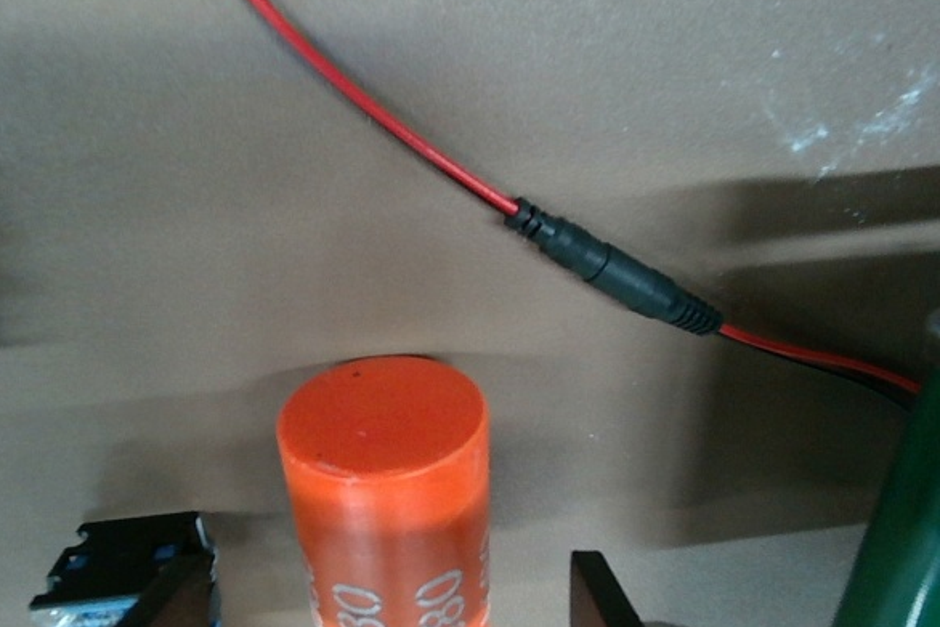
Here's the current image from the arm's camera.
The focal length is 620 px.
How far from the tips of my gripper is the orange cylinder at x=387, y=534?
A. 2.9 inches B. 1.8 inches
B.

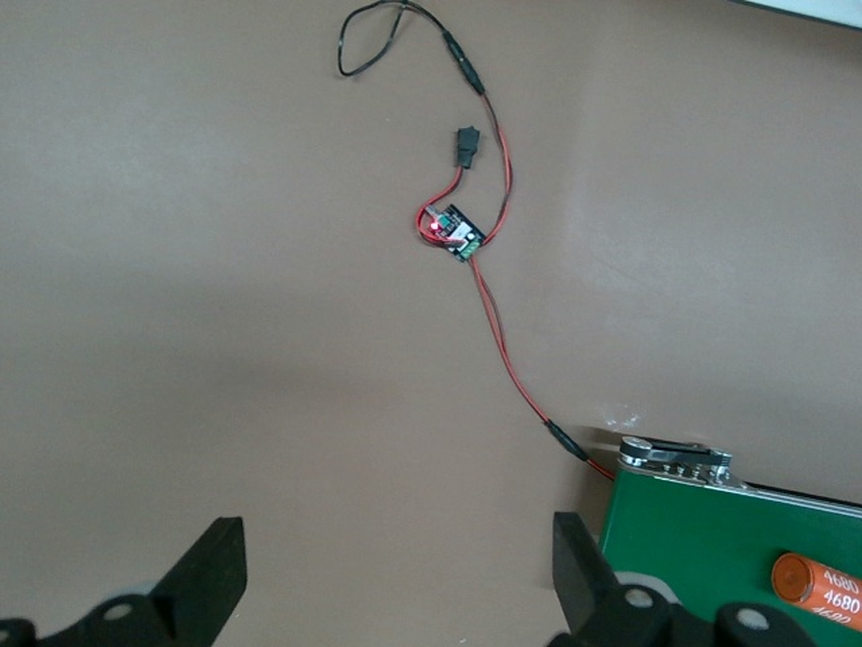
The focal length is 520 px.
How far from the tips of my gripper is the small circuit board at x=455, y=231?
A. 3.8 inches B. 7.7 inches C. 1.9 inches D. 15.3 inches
D.

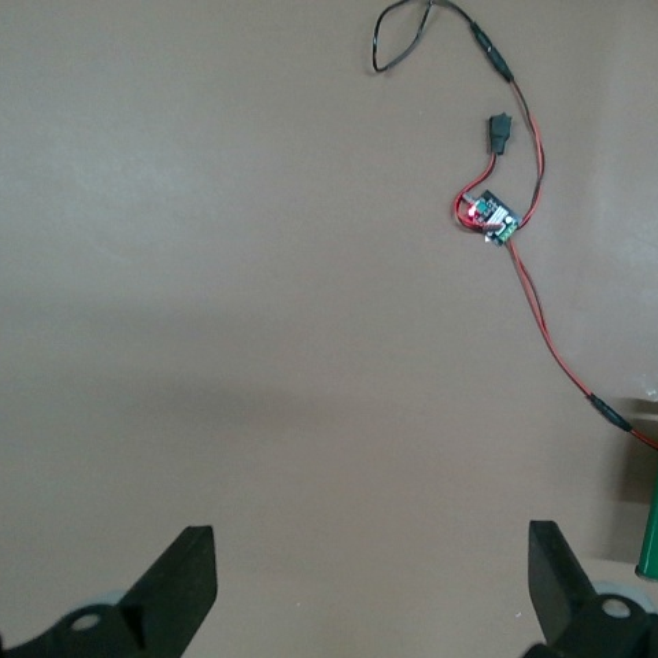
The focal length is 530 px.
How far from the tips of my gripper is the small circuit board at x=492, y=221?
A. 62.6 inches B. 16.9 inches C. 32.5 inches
B.

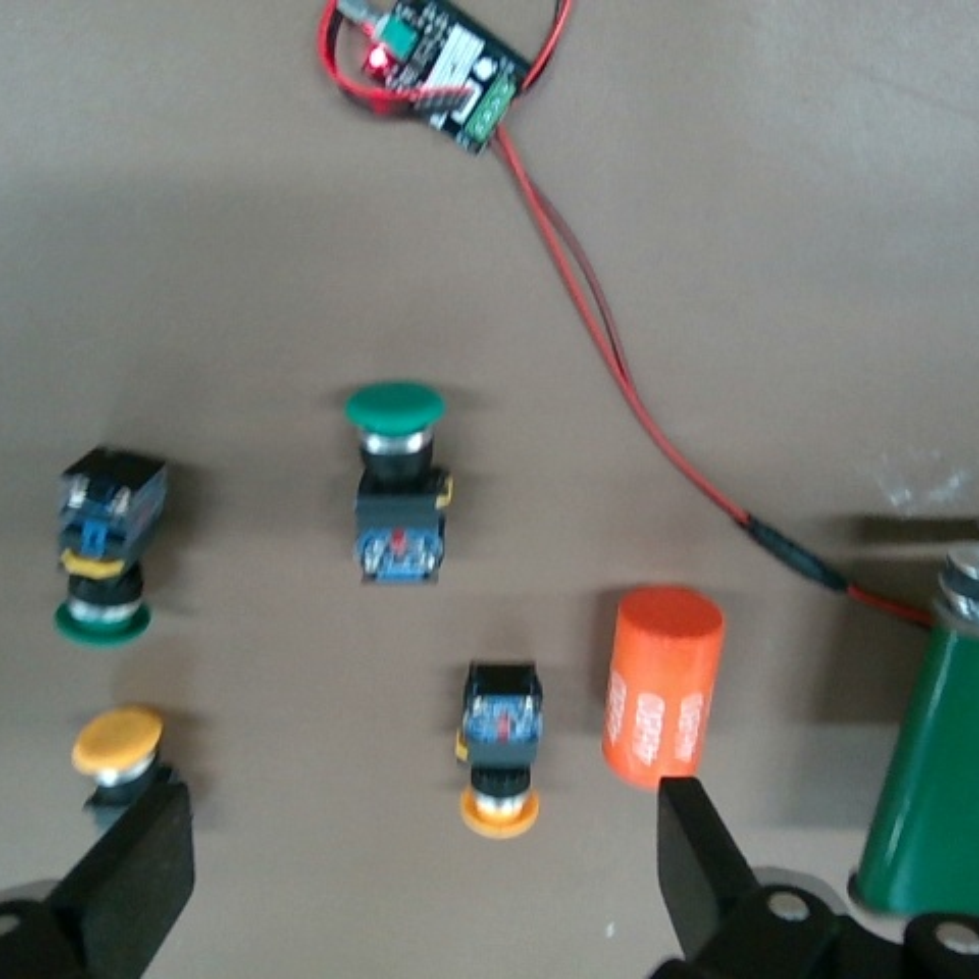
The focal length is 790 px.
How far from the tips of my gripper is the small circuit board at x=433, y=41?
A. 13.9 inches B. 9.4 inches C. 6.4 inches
B.

